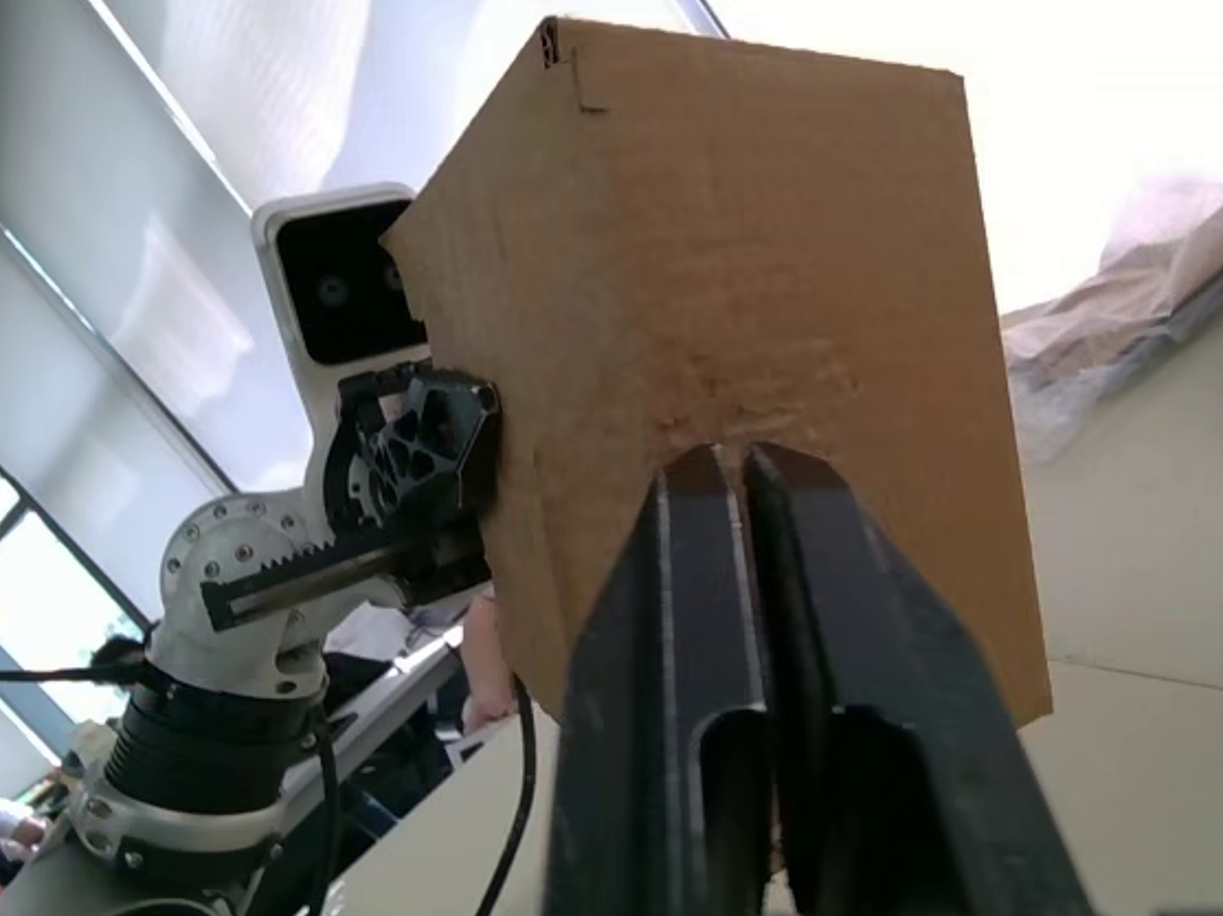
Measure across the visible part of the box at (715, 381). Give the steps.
Actual span ≈ 8.1 cm
Edges: (505, 412), (998, 340)
Apparent span = √((998 - 505)² + (412 - 340)²) = 498 px
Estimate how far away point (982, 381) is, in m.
0.13
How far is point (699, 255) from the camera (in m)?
0.11
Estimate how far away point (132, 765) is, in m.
0.27
